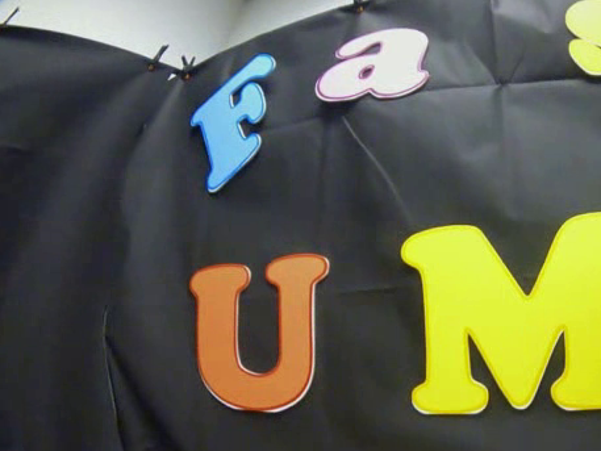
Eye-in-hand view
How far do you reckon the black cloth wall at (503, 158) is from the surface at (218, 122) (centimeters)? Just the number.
64.3
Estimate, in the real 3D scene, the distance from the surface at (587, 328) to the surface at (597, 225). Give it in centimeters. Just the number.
15.9
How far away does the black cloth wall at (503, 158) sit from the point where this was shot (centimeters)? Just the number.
55.8
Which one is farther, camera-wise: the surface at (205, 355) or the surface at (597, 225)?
surface at (205, 355)
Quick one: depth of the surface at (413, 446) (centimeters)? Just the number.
49.5
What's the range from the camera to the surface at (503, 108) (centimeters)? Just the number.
59.3
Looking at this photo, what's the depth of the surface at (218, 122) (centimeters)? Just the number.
95.0
